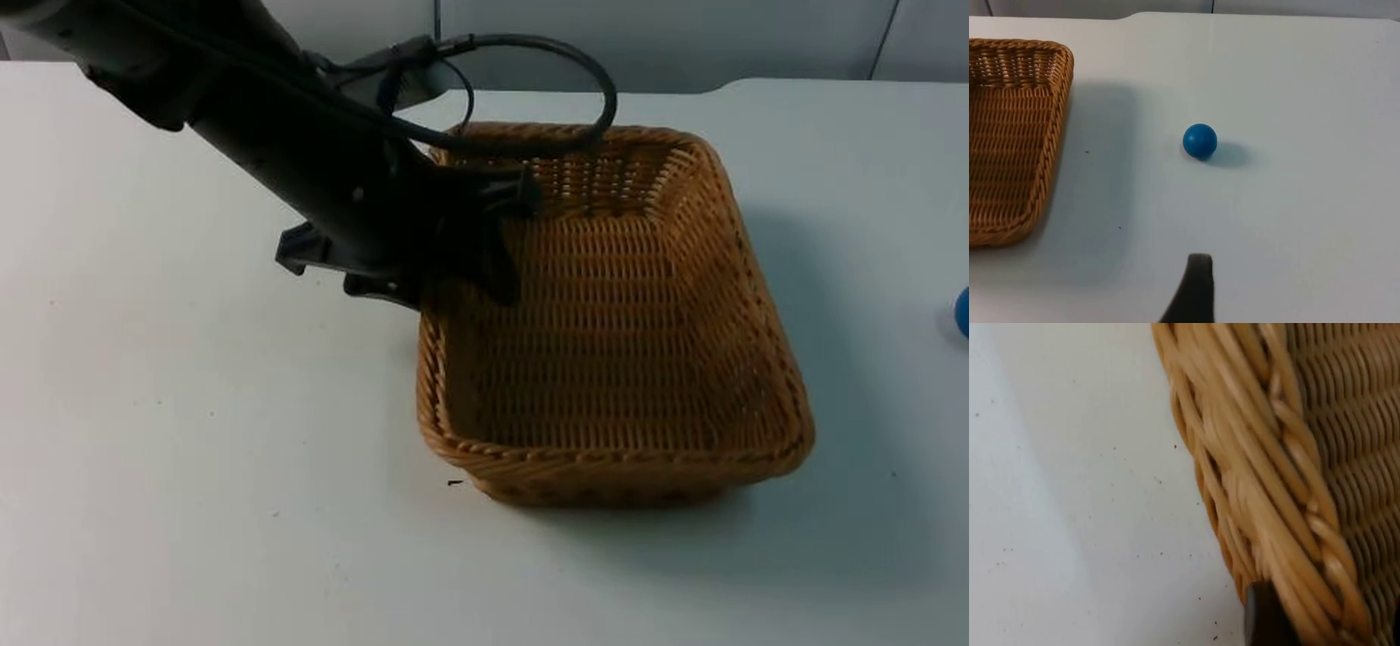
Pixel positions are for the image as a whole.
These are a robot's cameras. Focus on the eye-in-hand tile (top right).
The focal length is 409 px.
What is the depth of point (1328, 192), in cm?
50.2
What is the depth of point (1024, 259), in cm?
42.8
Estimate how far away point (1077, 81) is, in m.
0.61
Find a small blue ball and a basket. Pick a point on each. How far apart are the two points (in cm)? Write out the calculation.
Small blue ball: pixel (1199, 141), depth: about 49.7 cm
Basket: pixel (1059, 102), depth: about 48.6 cm
Offset in the image plane: about 17.1 cm
Depth offset = 49.7 - 48.6 = 1.1 cm
Distance = sqrt(offset in the image plane^2 + depth offset^2) = sqrt(17.1^2 + 1.1^2) = 17.1 cm
